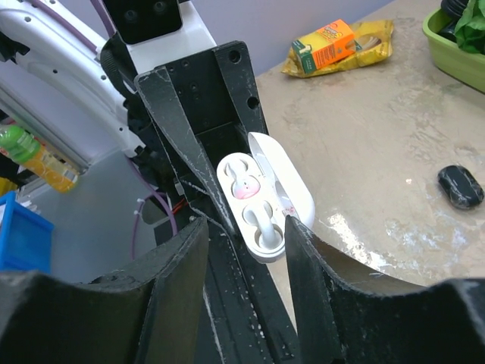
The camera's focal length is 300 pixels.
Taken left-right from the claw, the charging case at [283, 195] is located 1.9 cm right.
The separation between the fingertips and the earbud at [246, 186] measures 2.0 cm.
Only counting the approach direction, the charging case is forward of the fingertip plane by 0.8 cm.
